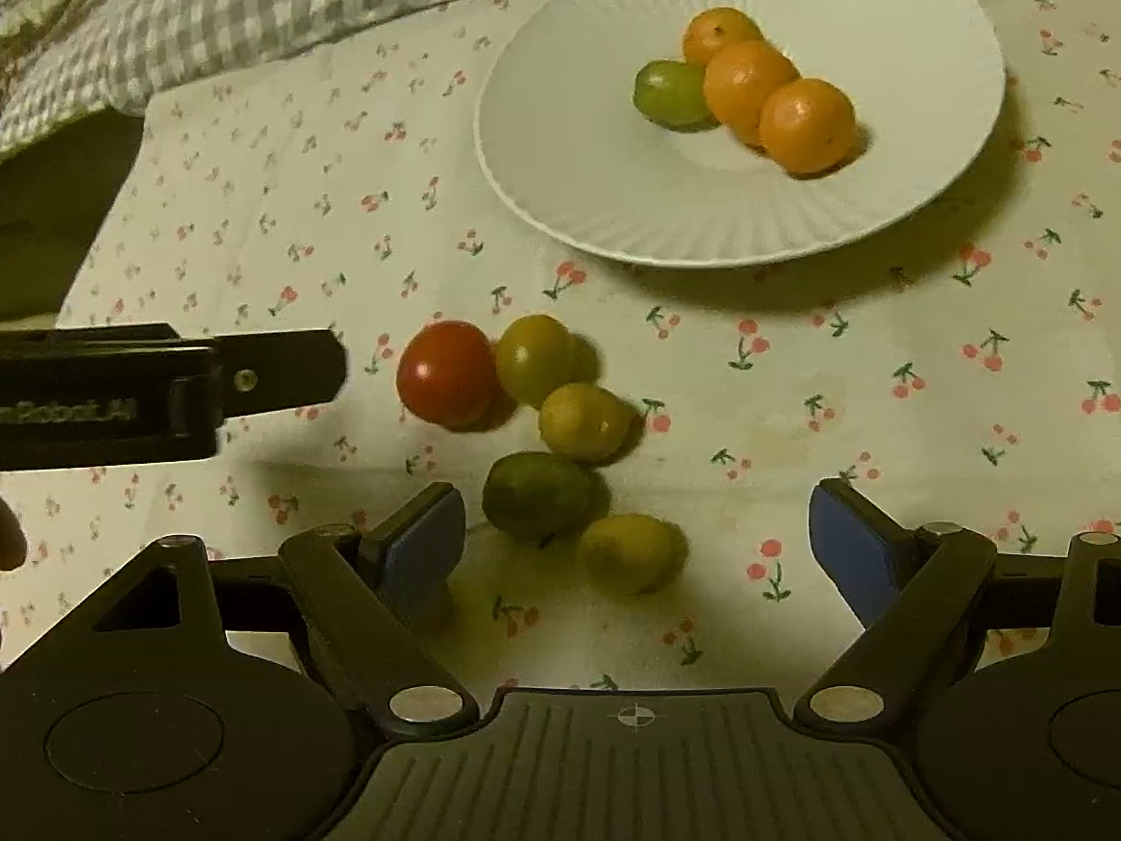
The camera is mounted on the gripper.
breadth of the dark green fruit = 3.3cm
the white ribbed plate or the dark green fruit nearer camera = the dark green fruit
the red tomato camera range = 23.9cm
